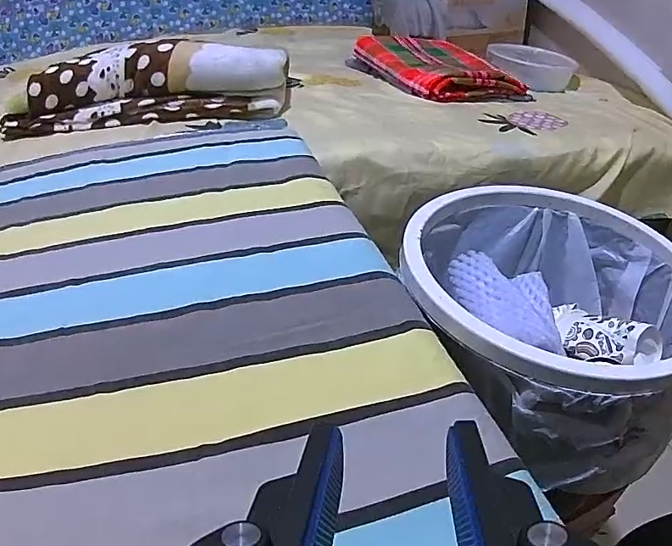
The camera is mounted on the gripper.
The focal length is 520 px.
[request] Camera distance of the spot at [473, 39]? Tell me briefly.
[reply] 51.0 inches.
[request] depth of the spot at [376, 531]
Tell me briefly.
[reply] 7.5 inches.
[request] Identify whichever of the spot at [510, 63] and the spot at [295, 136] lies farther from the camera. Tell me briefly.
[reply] The spot at [510, 63] is further away.
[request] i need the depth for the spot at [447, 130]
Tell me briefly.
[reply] The depth is 32.0 inches.
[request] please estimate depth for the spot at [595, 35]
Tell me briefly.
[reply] Looks like 44.7 inches.
